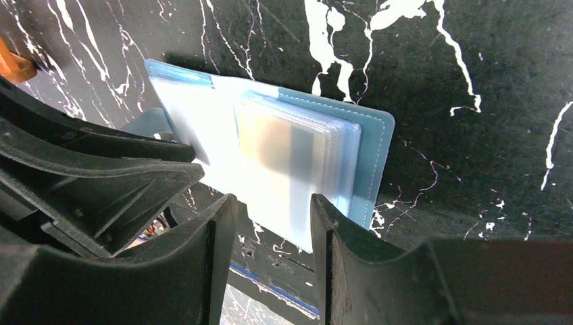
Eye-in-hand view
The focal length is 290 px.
Camera distance of the spot at x=346, y=296, in centimetres? No need to be exact. Format: JSON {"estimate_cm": 7}
Camera distance of the spot at x=217, y=105, in centimetres? No need to be exact. Format: JSON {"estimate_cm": 18}
Camera distance of the spot at x=342, y=27, in centimetres? No need to be exact. Format: JSON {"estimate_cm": 12}
Camera distance of the spot at x=403, y=232, in centimetres? No need to be exact. Format: JSON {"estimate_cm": 16}
